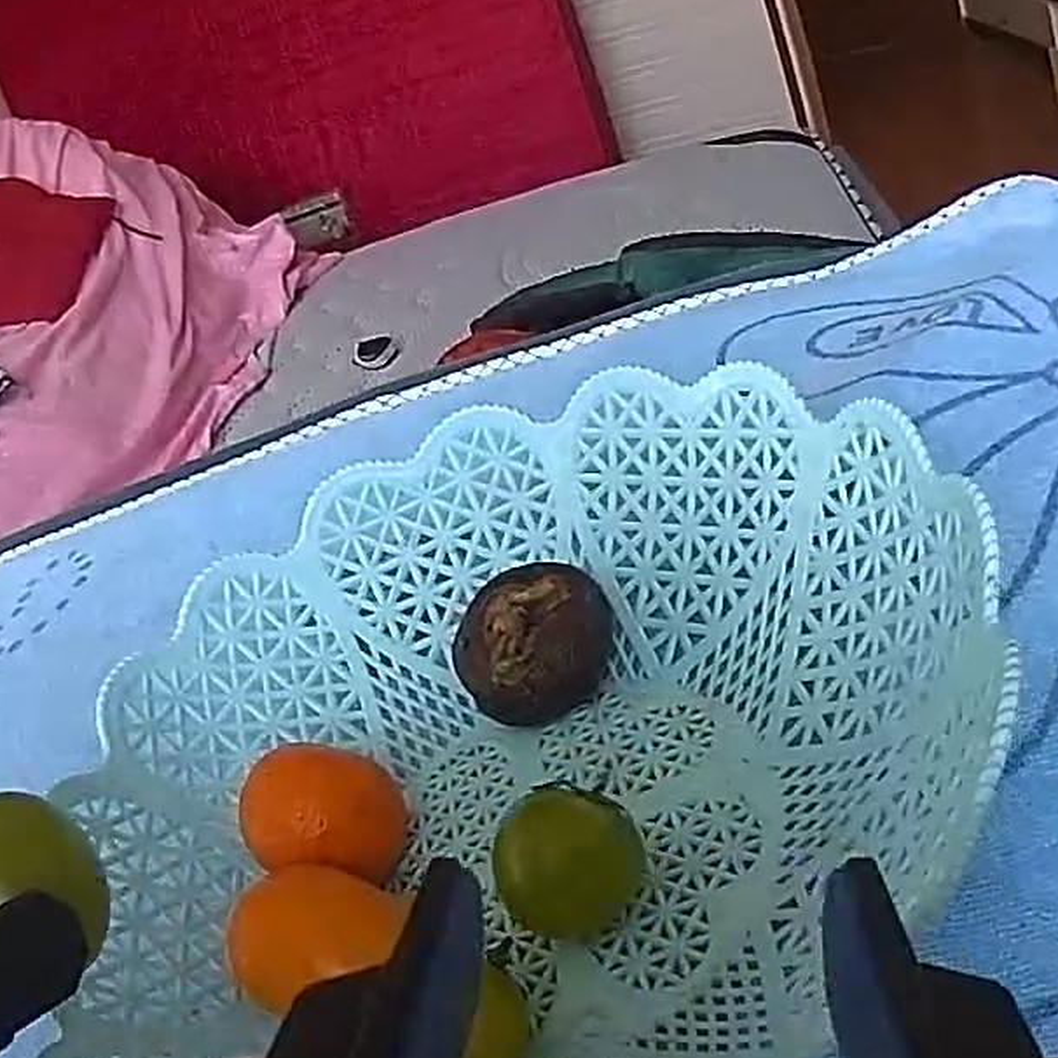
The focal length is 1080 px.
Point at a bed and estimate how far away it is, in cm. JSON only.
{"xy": [453, 271], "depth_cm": 183.3}
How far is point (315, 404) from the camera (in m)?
1.502
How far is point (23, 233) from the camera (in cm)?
159.1
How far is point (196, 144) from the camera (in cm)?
277.8
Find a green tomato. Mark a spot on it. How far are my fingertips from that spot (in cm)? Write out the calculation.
Where the fingertips would meet: at (651, 920), depth: about 12.9 cm
Green tomato: at (570, 856), depth: about 20.7 cm
Forward = object depth - fingertip depth = 20.7 - 12.9 = 7.8 cm
Right of the fingertips: about -1.5 cm
Down from the fingertips: about 0.9 cm
Total distance = sqrt(forward^2 + right^2 + down^2) = sqrt(7.8^2 + (-1.5)^2 + 0.9^2) = 8.0 cm
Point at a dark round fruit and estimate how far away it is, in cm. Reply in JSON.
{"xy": [535, 641], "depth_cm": 25.6}
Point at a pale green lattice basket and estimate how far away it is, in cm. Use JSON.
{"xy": [657, 402], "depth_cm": 26.8}
